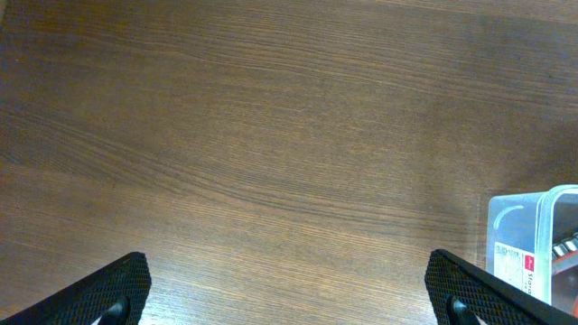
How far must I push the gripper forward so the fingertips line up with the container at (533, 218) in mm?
124

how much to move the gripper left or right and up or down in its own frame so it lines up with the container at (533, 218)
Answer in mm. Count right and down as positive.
(201, 73)

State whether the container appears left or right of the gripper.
right

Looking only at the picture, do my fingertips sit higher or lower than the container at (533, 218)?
lower

